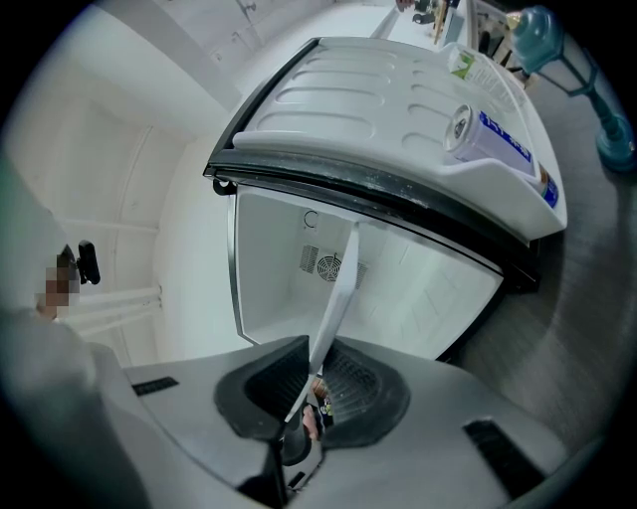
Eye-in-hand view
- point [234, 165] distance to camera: 0.138 meters.
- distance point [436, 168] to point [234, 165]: 0.195 meters.
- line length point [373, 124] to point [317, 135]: 0.053 meters.
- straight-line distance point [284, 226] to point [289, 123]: 0.238 meters.
